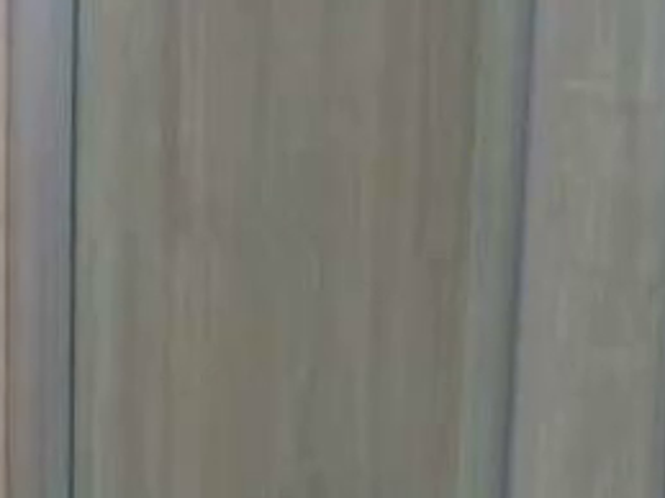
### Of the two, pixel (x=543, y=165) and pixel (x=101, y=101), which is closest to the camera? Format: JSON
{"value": "pixel (x=543, y=165)"}

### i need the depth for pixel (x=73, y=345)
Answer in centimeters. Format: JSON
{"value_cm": 51.4}

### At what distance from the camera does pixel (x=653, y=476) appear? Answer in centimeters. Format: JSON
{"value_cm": 41.0}

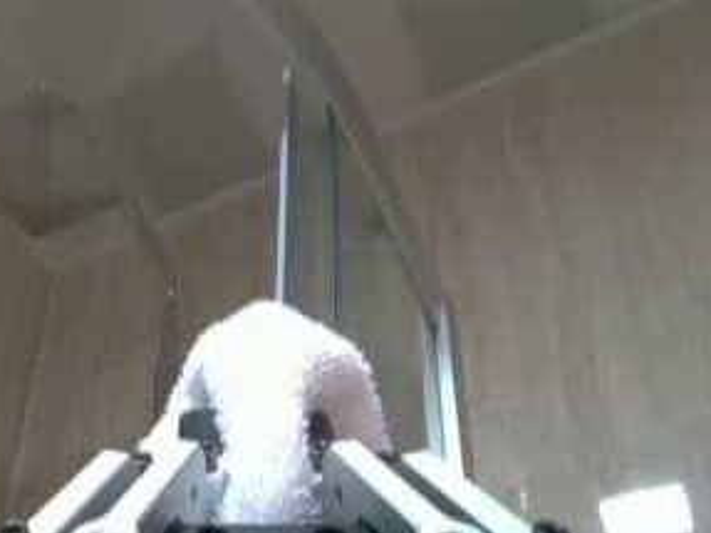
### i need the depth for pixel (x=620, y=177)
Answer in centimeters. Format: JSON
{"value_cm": 116.5}

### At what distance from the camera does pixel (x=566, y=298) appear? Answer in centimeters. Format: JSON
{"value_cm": 111.7}

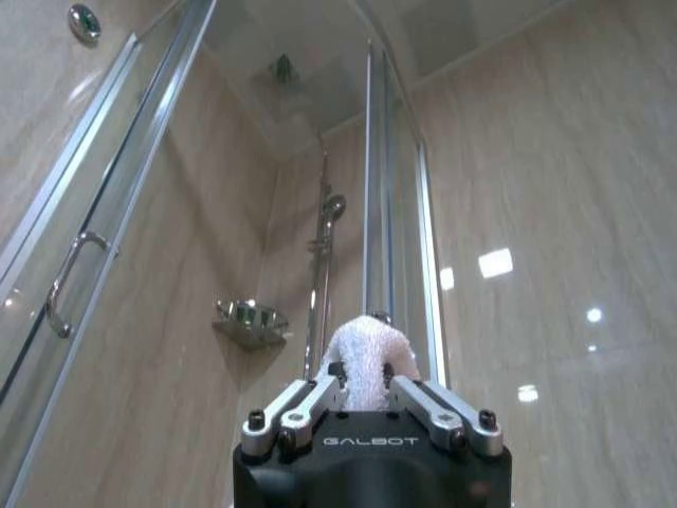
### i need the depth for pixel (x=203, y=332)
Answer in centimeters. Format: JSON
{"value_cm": 121.4}

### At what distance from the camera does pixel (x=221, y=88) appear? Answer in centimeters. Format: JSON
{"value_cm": 156.8}

